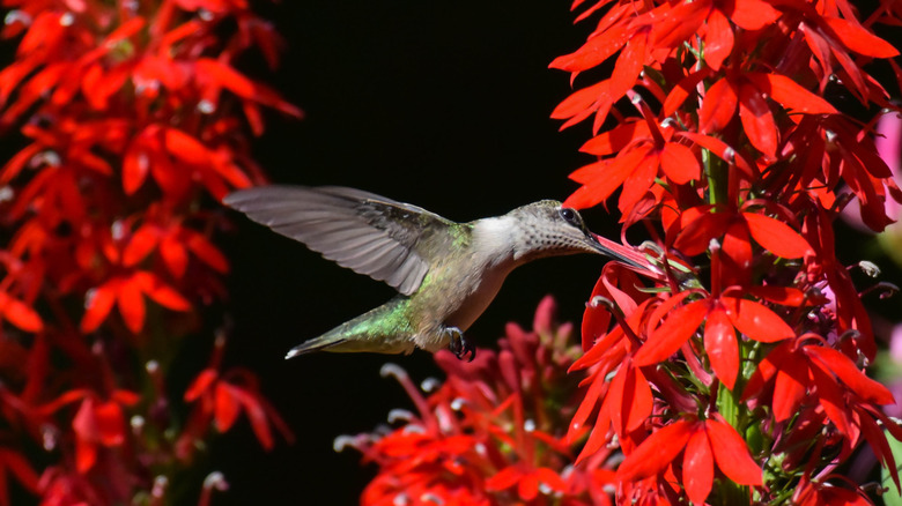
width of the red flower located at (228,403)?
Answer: ~1.2 inches
